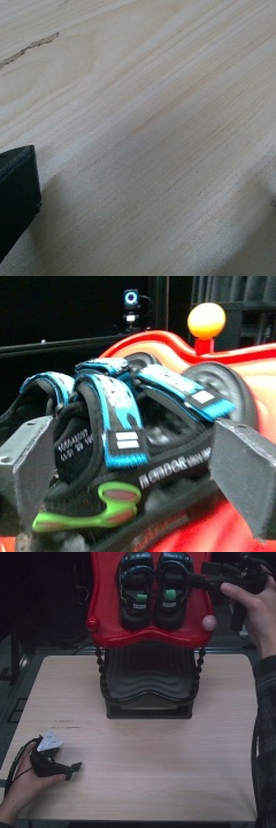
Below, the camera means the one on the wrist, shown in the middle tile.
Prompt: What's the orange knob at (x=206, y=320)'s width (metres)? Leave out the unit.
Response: 0.034

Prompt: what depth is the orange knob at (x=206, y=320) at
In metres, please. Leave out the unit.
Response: 0.232

